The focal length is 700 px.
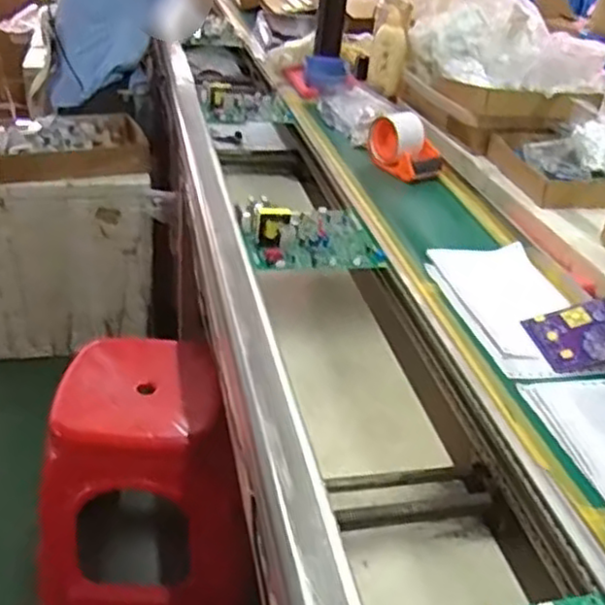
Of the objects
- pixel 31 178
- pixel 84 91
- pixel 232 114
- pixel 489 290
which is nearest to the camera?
pixel 489 290

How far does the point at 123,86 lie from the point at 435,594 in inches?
67.53

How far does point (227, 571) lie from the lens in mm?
1156

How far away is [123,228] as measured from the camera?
1729 millimetres

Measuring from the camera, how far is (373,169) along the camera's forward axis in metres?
1.237

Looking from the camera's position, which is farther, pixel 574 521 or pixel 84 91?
pixel 84 91

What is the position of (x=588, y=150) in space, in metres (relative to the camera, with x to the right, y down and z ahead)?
(0.441, -0.234, 1.078)

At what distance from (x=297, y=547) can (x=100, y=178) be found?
4.356 ft

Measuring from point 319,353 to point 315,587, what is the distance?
17.99 inches

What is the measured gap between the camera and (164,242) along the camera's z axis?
1.742m

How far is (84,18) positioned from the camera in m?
1.925

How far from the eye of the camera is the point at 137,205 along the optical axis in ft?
5.619

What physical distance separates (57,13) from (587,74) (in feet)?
4.641

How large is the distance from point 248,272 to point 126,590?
0.654 m

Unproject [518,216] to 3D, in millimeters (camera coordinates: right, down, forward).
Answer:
(325, -130, 1052)

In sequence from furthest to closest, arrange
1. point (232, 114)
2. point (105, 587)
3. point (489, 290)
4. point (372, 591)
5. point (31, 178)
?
1. point (31, 178)
2. point (232, 114)
3. point (105, 587)
4. point (489, 290)
5. point (372, 591)

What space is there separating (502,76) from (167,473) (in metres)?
0.905

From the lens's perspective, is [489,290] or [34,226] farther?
[34,226]

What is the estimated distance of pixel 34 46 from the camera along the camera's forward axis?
262.8 centimetres

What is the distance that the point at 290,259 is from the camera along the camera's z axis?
918 mm

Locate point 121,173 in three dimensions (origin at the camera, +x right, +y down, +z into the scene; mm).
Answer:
(-428, -305, 1676)

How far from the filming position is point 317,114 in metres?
1.409

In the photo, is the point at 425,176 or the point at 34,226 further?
the point at 34,226
